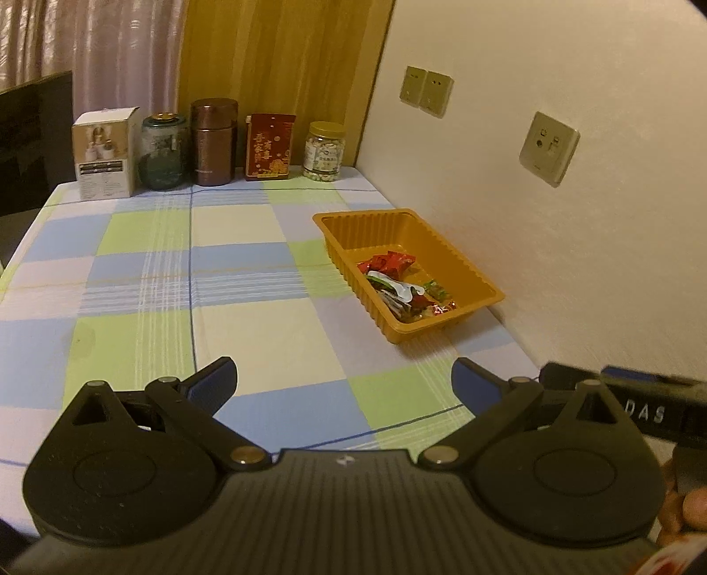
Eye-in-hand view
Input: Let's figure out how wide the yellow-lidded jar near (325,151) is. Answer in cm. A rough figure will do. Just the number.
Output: 10
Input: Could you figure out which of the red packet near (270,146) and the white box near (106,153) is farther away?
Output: red packet
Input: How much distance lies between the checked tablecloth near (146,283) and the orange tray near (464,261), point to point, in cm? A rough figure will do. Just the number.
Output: 51
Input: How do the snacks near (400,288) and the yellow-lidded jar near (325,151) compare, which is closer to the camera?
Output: snacks
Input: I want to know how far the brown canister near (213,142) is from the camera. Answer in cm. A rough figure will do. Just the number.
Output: 65
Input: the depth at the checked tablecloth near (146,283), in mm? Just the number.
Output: 440
